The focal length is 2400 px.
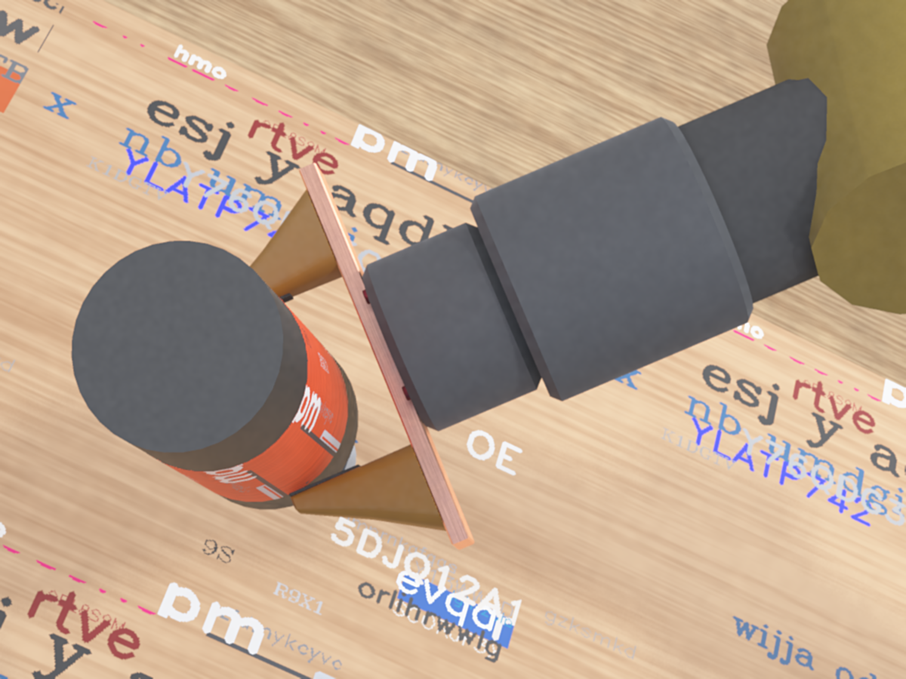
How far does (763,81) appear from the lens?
9.107 feet

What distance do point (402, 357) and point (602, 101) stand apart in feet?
6.317

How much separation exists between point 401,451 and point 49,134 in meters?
0.461

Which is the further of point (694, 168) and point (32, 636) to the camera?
point (32, 636)

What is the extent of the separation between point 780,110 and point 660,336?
80 millimetres

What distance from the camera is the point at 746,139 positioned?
74.8 cm

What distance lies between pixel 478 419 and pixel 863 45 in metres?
0.450

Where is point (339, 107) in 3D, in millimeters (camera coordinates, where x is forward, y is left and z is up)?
(2481, 118, 240)

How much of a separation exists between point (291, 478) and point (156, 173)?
0.454 meters

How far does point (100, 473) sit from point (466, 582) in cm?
17.5

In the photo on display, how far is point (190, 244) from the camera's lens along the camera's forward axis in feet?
2.201

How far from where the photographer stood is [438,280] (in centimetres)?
75.1

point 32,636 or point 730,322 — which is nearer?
point 730,322

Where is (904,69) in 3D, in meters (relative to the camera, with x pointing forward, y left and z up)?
(0.734, -0.138, 0.083)

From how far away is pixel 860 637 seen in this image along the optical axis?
1173 mm

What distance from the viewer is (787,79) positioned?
774mm

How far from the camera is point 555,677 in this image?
42.81 inches

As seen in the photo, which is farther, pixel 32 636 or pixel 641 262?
pixel 32 636

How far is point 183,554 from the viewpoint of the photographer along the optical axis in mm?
1050

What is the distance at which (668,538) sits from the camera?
1163 millimetres

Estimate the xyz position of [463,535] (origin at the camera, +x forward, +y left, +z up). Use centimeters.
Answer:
(75.5, -0.3, -6.2)
